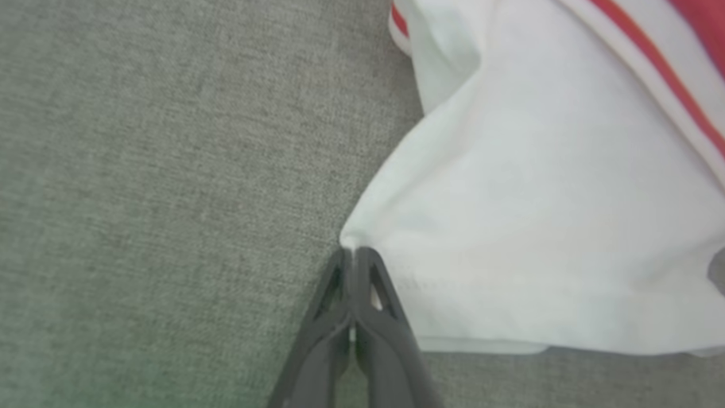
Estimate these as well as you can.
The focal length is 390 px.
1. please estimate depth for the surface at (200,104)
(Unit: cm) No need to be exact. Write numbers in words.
Ten centimetres.
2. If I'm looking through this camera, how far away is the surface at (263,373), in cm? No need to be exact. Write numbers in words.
Nine centimetres.
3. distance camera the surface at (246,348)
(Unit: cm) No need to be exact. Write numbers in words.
Nine centimetres.
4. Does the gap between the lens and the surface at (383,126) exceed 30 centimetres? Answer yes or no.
No.
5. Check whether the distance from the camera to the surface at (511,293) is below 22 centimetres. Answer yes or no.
Yes.
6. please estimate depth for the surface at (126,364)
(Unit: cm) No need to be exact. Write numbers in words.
Eight centimetres.
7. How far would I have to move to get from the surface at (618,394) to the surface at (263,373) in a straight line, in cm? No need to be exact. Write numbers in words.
Ten centimetres.
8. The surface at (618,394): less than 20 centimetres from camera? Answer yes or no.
Yes.
